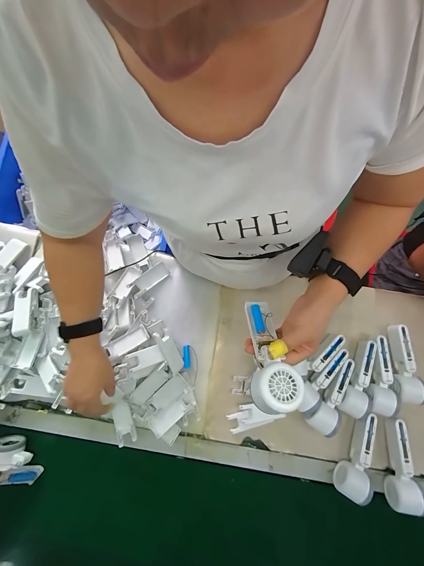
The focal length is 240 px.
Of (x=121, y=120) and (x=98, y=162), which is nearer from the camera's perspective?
(x=121, y=120)

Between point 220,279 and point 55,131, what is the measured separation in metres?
0.363

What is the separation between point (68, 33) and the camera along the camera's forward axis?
6.94 inches

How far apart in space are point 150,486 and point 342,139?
0.706 meters

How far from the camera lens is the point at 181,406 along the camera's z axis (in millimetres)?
530

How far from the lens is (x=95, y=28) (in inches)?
6.85

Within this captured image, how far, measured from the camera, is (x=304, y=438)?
0.528 m

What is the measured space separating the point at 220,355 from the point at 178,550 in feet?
1.288

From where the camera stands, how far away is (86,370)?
0.396 meters

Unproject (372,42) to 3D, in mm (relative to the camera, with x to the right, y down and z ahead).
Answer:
(103, -154, 157)

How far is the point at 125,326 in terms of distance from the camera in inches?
21.92

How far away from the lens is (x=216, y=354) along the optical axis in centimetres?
57.8

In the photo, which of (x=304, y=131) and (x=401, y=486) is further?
(x=401, y=486)

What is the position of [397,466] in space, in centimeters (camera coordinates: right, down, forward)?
(37.7, 37.2, 48.1)

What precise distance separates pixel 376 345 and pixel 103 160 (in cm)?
61.2

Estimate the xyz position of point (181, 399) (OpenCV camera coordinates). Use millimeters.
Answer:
(-66, 255, 536)

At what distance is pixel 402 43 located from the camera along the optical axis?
0.511ft

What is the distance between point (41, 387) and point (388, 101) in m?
0.715

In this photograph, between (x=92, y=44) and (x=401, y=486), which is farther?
(x=401, y=486)

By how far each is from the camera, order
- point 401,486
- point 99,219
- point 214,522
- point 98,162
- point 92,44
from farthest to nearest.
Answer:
point 214,522 > point 401,486 > point 99,219 > point 98,162 > point 92,44

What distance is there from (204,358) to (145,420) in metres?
0.181

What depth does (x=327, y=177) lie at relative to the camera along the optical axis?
0.223 m

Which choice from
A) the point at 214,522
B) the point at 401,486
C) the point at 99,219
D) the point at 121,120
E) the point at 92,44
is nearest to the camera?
the point at 92,44
